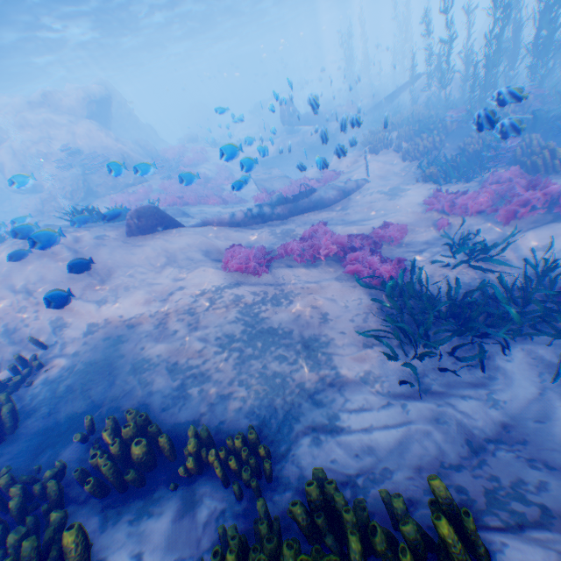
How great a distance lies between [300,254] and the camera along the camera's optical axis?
29.0 feet

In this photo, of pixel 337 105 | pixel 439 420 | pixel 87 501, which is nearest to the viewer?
pixel 87 501

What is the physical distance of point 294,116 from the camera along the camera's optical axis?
2294 cm

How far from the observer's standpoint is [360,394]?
499cm

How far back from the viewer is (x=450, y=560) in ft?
8.07

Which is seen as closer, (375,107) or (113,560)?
(113,560)

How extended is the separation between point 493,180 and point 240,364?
10.1 meters

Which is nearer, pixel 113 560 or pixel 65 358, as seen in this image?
pixel 113 560

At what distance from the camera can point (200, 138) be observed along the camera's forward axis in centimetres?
3594

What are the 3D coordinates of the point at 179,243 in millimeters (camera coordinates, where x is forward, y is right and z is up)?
(9234, -3333, 1226)

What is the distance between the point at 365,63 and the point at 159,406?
41.5 m

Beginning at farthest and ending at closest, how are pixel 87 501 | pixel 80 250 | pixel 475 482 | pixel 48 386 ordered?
pixel 80 250 → pixel 48 386 → pixel 87 501 → pixel 475 482

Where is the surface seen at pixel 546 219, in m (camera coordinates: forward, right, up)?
(7.11, 6.74, 1.54)

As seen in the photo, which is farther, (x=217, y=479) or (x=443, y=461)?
(x=217, y=479)

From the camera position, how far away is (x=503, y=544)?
2.54m

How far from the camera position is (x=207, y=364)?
5.83 meters

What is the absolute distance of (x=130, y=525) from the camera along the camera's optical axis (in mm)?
3512

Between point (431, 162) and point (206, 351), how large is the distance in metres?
12.2

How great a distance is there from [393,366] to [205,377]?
144 inches

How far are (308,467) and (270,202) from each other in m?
9.37

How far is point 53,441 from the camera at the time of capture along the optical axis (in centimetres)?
475

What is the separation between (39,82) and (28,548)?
50.1m

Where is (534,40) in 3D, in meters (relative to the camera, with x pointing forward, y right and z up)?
(12.05, 10.90, 10.30)
